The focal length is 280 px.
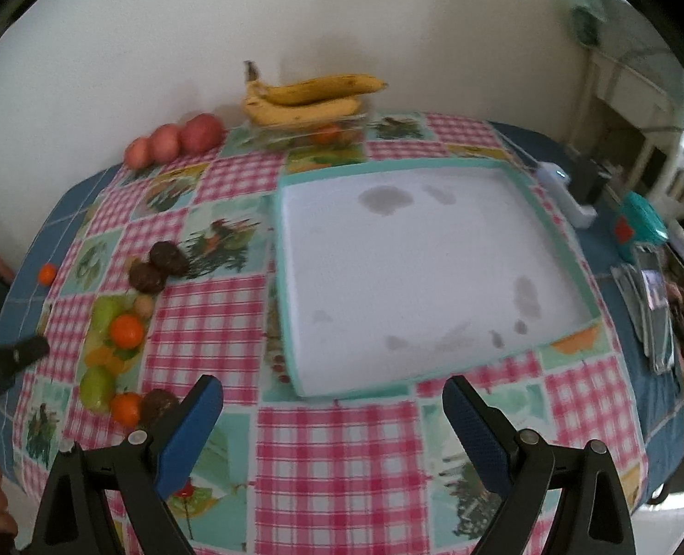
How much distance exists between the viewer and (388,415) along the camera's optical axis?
0.19 metres

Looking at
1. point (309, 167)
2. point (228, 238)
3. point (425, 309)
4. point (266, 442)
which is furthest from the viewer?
point (309, 167)

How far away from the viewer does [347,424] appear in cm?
18.8

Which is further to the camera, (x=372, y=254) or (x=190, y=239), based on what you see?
(x=190, y=239)

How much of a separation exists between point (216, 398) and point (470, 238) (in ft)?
0.89

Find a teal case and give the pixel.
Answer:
(641, 225)

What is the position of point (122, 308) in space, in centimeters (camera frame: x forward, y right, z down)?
(24.8, -24.6, 3.0)

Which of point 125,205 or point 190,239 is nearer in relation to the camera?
point 190,239

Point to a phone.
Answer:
(655, 301)

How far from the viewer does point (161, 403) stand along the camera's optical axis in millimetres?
173

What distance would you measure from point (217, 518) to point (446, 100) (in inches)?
26.92

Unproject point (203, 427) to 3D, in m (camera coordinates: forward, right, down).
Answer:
(0.079, -0.048, 0.051)

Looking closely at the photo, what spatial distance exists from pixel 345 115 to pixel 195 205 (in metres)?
0.25

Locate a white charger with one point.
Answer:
[567, 195]

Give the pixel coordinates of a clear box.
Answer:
[314, 129]

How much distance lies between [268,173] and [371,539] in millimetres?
410

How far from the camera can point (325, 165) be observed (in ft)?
1.18

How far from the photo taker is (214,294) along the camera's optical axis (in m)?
0.26

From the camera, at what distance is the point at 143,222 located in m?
0.33

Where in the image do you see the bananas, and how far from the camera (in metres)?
(309, 99), 0.366 metres

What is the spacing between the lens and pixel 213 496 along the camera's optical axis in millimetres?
149

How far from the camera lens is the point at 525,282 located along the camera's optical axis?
9.55 inches
